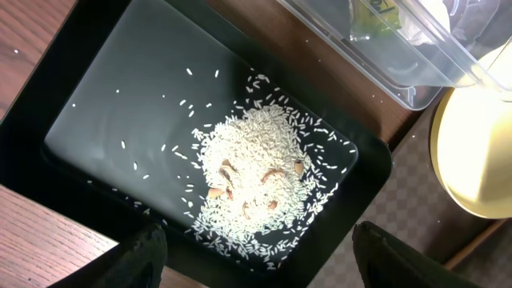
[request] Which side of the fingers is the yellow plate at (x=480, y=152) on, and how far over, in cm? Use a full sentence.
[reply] I need to move sideways to line up with the yellow plate at (x=480, y=152), and the move is 24.5 cm right.
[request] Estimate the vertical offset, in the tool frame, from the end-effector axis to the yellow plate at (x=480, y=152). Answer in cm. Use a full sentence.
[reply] In gripper coordinates, the vertical correction needed to align with the yellow plate at (x=480, y=152) is 6.0 cm down.
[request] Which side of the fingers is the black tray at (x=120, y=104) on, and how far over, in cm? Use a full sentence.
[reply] I need to move sideways to line up with the black tray at (x=120, y=104), and the move is 11.5 cm left.
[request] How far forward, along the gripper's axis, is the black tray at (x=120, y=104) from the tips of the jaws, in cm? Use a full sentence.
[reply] To be level with the black tray at (x=120, y=104), the gripper must still advance 13.9 cm.
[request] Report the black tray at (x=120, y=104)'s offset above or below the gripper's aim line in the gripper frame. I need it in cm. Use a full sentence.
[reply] In the wrist camera image, the vertical offset of the black tray at (x=120, y=104) from the gripper's pointing line is 0.7 cm up.
